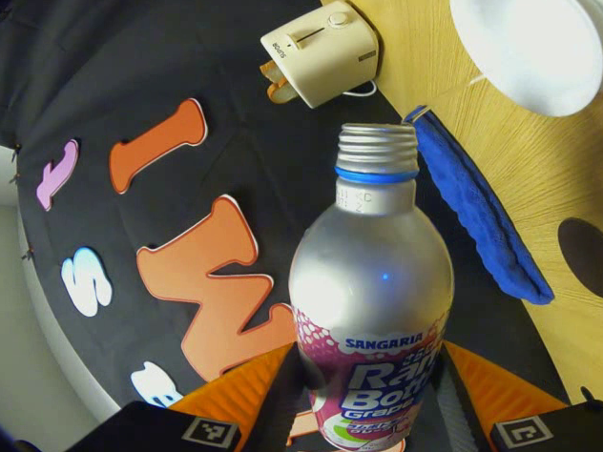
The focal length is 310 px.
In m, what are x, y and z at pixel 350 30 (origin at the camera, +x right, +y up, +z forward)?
(0.052, 0.312, 0.342)

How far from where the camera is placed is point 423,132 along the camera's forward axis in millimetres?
372

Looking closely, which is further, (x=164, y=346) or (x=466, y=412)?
(x=164, y=346)

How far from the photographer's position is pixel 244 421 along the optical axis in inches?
2.98

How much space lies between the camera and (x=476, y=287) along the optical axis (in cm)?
45.6

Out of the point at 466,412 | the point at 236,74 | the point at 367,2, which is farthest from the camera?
the point at 236,74

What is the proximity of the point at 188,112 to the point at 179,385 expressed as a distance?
0.734 metres

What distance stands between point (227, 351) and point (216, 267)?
7.69 inches

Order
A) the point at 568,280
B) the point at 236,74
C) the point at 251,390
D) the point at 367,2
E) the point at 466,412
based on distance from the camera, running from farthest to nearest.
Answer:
the point at 236,74
the point at 367,2
the point at 568,280
the point at 251,390
the point at 466,412

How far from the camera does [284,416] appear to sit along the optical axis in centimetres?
9.1

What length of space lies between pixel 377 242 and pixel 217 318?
565mm

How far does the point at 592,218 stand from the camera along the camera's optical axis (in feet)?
0.476

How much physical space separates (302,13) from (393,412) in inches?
27.91

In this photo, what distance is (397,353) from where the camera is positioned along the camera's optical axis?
0.085 m

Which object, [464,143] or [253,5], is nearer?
[464,143]

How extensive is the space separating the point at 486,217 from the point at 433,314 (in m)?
0.304

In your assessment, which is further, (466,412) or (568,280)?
(568,280)

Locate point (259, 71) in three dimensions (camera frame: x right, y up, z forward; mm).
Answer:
(-103, 365, 568)

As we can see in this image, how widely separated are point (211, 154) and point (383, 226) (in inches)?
24.51

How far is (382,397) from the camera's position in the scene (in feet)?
0.314

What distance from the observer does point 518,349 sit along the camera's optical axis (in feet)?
1.353

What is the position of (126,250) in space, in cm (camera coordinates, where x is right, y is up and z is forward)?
(-45.2, -6.8, 68.7)

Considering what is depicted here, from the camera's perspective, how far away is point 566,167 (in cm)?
15.2
